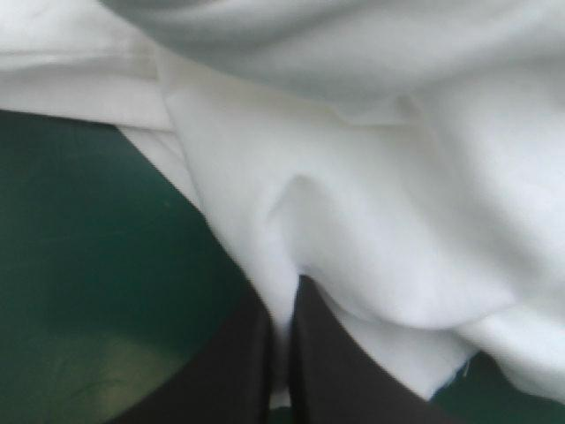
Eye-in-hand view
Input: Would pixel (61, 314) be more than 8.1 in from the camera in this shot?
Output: no
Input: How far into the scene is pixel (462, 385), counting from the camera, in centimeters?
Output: 12.5
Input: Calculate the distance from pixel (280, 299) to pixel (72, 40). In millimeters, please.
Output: 80
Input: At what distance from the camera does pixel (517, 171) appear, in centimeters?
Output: 9.5
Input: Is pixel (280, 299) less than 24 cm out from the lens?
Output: yes
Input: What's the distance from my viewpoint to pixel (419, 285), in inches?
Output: 4.0
